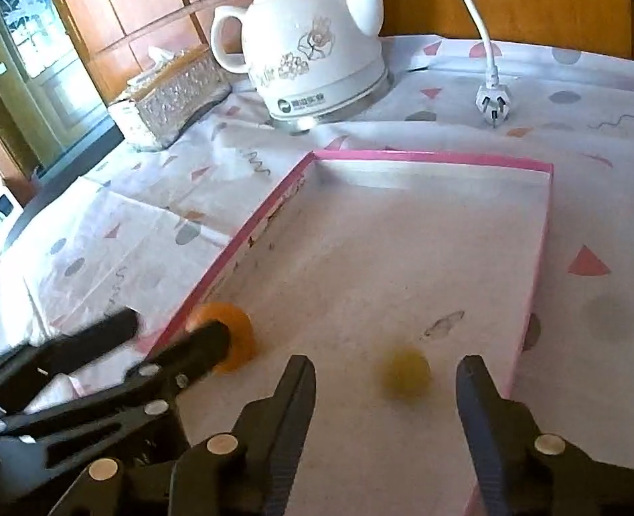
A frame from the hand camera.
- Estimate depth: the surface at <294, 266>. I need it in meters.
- From the lens, the surface at <294, 266> is about 0.272 m away.
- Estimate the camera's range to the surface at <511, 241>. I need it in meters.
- In this image, the depth of the surface at <511, 241> is roughly 0.221 m.
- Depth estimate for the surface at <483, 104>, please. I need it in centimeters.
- The camera is separated from the surface at <483, 104> by 31.9 cm.
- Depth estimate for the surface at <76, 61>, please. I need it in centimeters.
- Along the camera's viewing axis, the surface at <76, 61> is 323.5 cm out.
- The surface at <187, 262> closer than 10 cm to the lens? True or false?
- false
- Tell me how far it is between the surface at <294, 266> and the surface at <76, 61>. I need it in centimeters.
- Measured in 3D, the distance from the surface at <294, 266> to the surface at <76, 61> is 428.1 cm.
